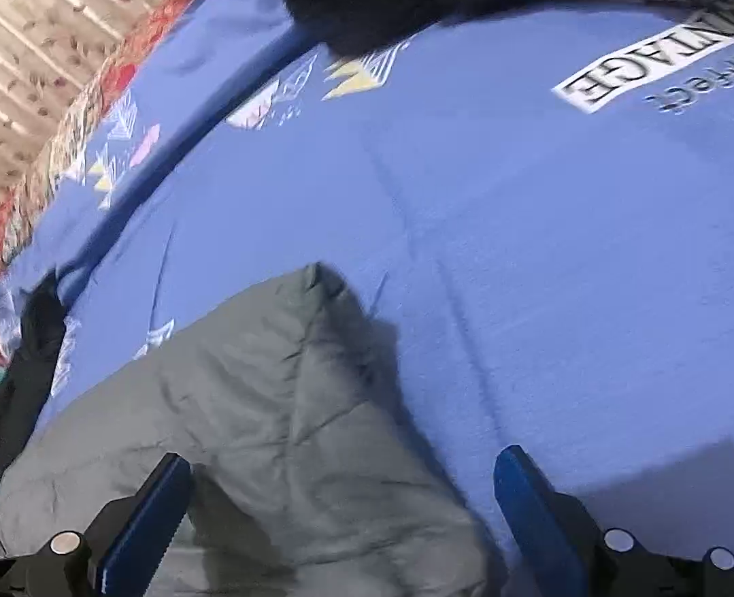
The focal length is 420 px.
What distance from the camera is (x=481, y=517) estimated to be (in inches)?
4.55

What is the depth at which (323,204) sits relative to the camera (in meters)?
0.27

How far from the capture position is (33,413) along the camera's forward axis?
54.6 cm

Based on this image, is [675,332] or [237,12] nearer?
[675,332]

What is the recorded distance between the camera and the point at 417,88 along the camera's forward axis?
26.9 centimetres

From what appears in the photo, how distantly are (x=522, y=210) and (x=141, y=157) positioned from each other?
0.57m

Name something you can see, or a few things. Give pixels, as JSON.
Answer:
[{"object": "jacket", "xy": [284, 460]}]

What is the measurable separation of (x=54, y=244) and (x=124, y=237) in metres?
0.26

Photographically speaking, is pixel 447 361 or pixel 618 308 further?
pixel 447 361

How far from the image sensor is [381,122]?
275 millimetres

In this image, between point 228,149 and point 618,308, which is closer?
point 618,308

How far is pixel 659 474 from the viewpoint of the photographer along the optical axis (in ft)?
0.29

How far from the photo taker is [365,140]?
27.5 centimetres

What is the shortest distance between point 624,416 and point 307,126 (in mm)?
335

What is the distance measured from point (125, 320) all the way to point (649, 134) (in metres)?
0.50

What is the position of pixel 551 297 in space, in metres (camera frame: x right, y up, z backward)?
(0.066, 0.001, -0.140)

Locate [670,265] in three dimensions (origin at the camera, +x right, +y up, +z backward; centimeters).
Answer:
(10.3, 1.4, -11.5)

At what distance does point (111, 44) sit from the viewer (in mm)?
950
